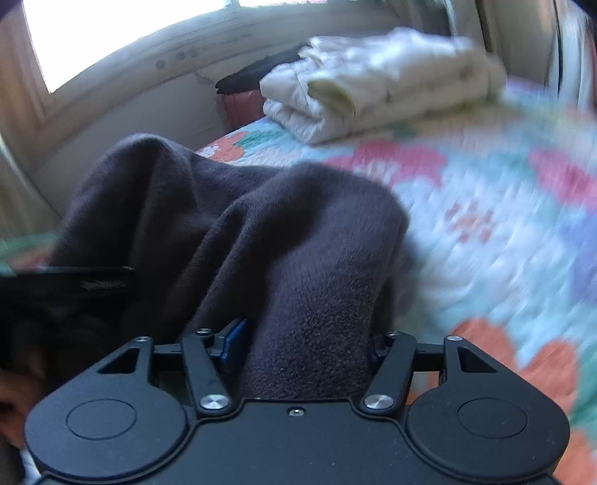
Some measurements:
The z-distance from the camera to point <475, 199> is 22.7 centimeters.
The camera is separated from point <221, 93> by 72.1 centimeters.
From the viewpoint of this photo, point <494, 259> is 17.6 centimeters away.
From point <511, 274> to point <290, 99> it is 41.2 centimeters.
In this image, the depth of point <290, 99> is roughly 41.3 centimeters.
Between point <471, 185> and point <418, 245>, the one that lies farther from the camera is point <471, 185>.
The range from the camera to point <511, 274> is 16.3 centimeters.
